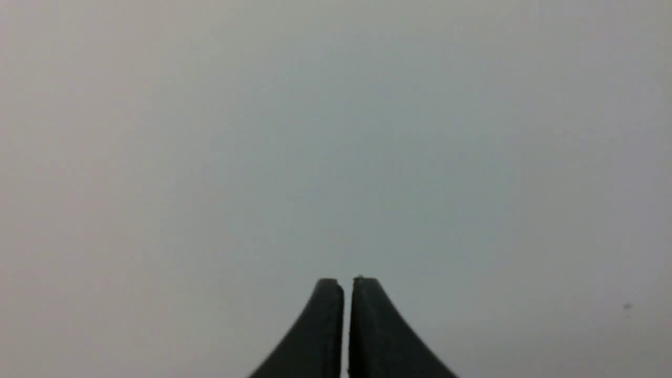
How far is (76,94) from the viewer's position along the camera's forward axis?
9.13 inches

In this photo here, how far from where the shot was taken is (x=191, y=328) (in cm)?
28.9

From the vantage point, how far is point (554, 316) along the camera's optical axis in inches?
12.74

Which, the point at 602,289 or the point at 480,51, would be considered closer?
the point at 480,51

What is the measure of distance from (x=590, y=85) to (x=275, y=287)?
215mm

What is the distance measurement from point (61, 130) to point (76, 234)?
0.189 ft

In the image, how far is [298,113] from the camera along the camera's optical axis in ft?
0.815

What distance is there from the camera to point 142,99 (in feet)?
0.775

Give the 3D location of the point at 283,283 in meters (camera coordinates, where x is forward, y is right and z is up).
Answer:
(0.286, -0.033, -0.053)

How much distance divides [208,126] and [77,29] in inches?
2.81

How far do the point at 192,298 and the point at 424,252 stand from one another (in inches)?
5.60

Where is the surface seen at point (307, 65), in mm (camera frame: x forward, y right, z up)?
(240, -15, 65)

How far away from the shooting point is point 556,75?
0.262m

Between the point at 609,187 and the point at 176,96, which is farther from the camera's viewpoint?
the point at 609,187

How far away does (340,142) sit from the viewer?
0.258 m

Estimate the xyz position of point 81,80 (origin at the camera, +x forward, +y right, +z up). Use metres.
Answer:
(0.229, -0.123, 0.055)

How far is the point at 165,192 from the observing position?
0.838ft

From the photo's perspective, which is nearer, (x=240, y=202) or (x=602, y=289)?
(x=240, y=202)

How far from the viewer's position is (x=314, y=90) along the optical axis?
0.245 m

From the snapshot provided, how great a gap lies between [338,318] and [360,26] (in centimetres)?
18.0

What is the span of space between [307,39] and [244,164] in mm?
73
